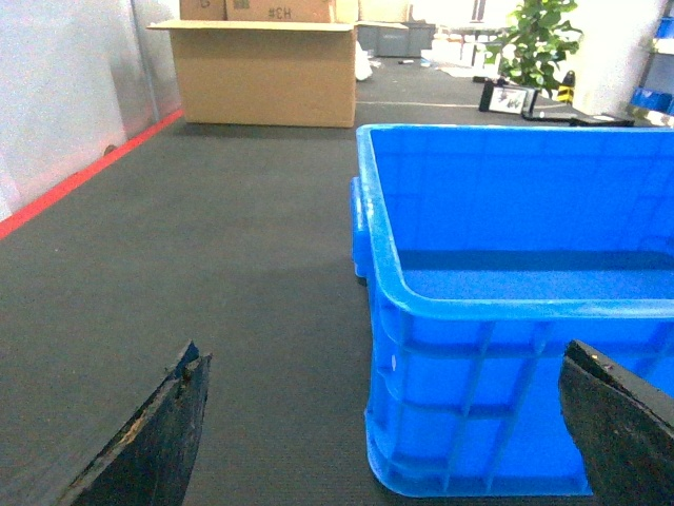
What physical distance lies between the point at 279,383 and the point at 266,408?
0.093ft

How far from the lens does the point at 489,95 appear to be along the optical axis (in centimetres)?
132.4

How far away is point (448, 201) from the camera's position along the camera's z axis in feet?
1.666

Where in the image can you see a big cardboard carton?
(264, 69)

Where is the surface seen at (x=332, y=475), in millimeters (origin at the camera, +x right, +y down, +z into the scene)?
(-9, 151, 300)

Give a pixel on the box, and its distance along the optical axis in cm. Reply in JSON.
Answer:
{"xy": [506, 401], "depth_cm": 23.5}

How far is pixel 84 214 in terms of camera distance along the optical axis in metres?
0.669

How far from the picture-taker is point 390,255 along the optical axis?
0.767 ft

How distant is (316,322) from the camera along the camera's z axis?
44.2 cm

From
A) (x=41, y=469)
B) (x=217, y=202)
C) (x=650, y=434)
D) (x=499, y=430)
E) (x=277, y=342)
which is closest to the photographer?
(x=650, y=434)

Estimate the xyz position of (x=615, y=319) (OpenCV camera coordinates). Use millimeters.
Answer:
(127, 27, 198)

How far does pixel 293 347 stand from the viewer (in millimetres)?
410

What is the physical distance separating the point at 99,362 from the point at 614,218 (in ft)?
1.951

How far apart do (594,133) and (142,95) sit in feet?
3.341

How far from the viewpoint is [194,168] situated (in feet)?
2.785

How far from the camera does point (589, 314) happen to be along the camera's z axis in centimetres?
19.6

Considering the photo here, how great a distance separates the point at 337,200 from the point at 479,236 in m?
0.271

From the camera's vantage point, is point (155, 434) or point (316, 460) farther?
point (316, 460)

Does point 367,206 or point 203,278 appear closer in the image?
point 367,206
